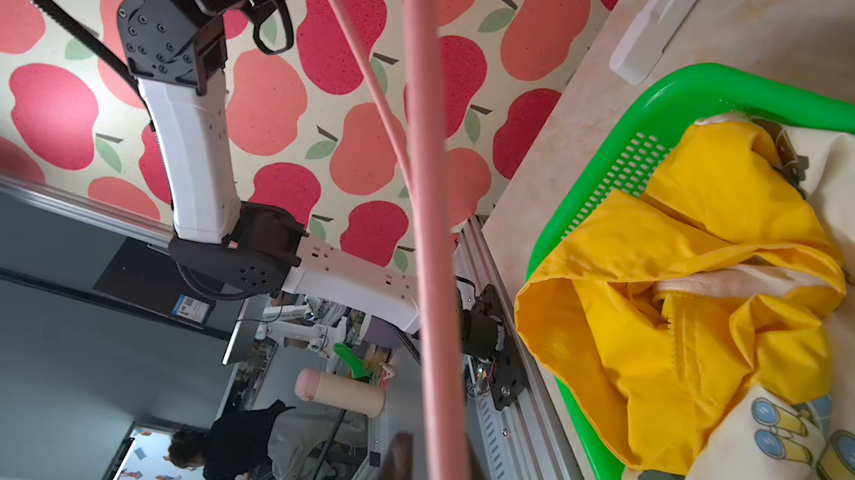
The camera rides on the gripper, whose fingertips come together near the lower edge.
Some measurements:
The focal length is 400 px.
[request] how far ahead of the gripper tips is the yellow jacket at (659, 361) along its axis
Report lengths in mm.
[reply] About 164 mm.
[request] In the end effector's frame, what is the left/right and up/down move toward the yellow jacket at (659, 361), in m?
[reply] 0.174 m to the right; 0.128 m down.
